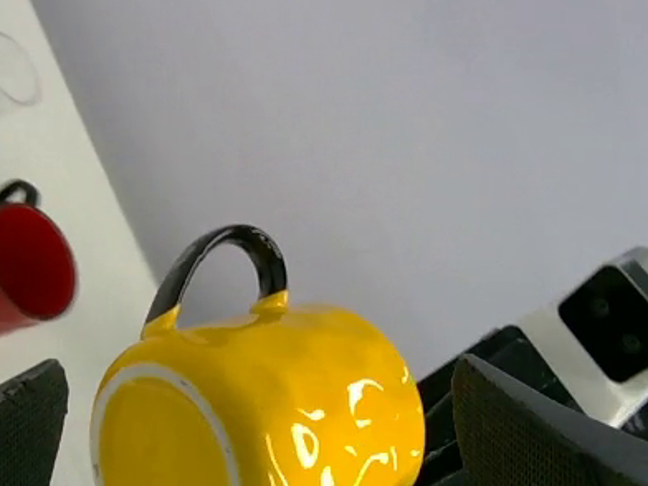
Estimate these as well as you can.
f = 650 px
Tell me whether the orange-yellow mug seen at (253, 435) is left or right of the red mug seen at (28, 270) in the image. Answer: Right.
Versus the red mug seen at (28, 270), is the orange-yellow mug seen at (253, 435) closer or farther in camera depth? Answer: Closer.
As the frame is displayed, does the orange-yellow mug seen at (253, 435) sit down or up from the red mug seen at (28, 270)? Answer: Down.
